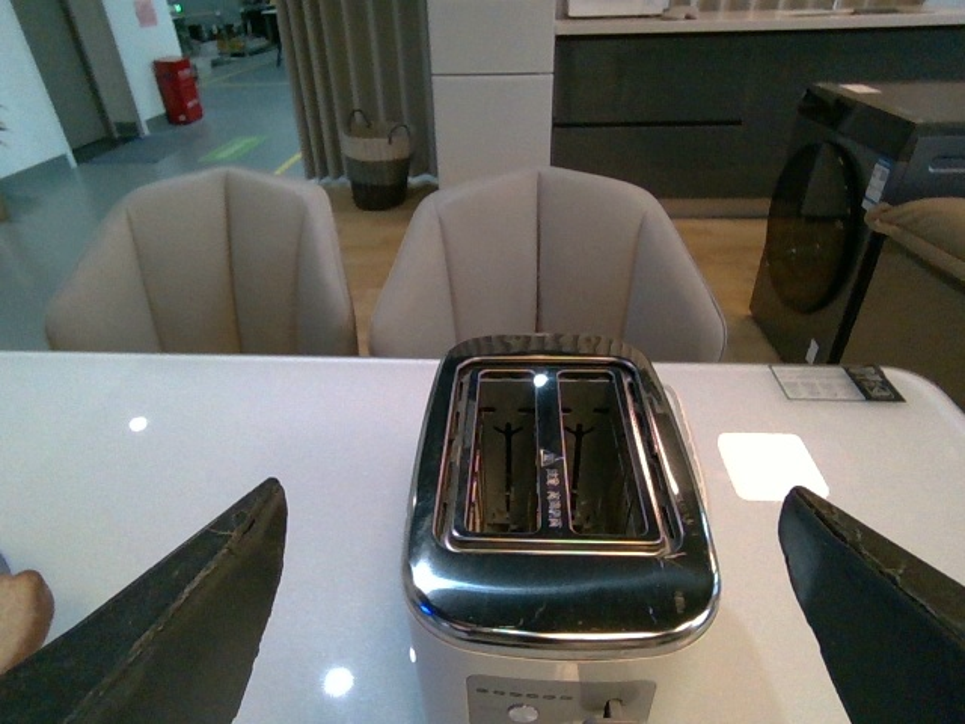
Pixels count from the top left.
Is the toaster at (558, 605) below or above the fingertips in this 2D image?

The toaster at (558, 605) appears below the fingertips in the 2D image.

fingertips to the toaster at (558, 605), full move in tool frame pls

Go 2.5cm right, 15.2cm down and 10.0cm forward.

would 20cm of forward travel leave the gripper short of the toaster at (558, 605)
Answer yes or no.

no

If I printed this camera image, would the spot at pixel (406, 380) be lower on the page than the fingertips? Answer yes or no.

No.

